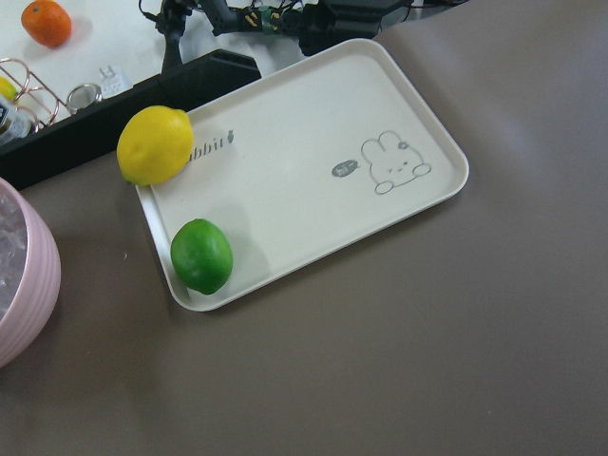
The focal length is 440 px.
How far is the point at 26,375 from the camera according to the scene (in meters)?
0.413

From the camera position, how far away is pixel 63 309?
0.434 meters

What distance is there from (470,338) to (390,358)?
6.8 cm

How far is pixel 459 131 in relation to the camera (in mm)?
443

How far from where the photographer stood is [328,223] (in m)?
0.425

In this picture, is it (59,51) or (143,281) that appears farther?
(59,51)

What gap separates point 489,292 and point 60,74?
2.189ft

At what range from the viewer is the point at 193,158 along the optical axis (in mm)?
476

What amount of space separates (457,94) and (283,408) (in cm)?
35.2

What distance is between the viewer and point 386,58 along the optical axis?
0.486 metres

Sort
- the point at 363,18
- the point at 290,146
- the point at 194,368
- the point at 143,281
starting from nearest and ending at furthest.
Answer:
the point at 194,368, the point at 143,281, the point at 290,146, the point at 363,18

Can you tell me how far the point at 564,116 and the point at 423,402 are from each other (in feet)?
1.006

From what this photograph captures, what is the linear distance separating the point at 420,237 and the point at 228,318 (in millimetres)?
192

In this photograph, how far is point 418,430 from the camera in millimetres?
348

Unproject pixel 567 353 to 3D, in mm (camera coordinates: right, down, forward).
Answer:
(211, 99, 352)

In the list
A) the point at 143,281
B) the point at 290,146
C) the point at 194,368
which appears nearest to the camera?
the point at 194,368

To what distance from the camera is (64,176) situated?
0.495 meters

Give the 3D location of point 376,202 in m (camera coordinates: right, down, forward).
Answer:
(0.070, -0.027, 0.426)

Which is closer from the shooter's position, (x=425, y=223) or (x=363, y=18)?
(x=425, y=223)

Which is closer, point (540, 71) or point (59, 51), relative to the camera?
point (540, 71)

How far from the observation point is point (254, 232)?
433mm

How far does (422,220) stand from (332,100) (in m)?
0.167

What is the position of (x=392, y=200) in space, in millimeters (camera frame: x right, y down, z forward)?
(85, -28, 424)
